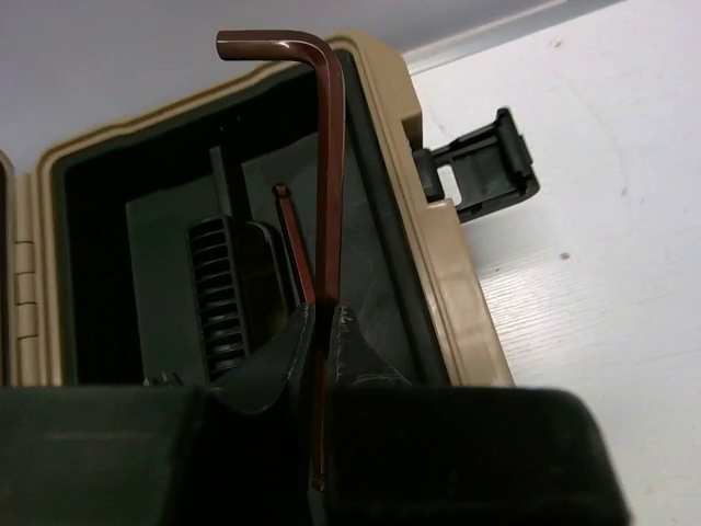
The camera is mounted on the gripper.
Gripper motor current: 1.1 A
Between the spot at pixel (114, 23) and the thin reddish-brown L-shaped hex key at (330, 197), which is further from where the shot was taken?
the spot at pixel (114, 23)
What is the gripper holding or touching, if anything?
The gripper is holding a reddish-brown L-shaped hex key.
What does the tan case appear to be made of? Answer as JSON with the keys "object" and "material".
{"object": "tan case", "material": "plastic"}
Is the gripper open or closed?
The gripper is closed, with its fingertips pinched together.
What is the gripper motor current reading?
The gripper motor current reads 1.1 A.
